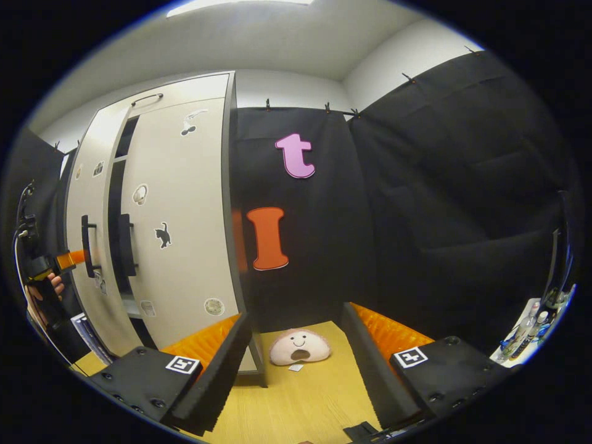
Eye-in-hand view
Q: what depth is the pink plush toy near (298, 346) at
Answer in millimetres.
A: Approximately 624 mm.
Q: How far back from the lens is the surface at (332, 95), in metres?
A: Approximately 1.651 m.
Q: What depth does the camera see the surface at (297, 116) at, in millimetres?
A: Approximately 1024 mm.
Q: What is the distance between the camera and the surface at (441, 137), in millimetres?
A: Approximately 597 mm.
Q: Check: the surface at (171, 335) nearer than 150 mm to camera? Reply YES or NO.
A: NO.
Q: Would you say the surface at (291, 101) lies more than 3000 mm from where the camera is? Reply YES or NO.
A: NO.
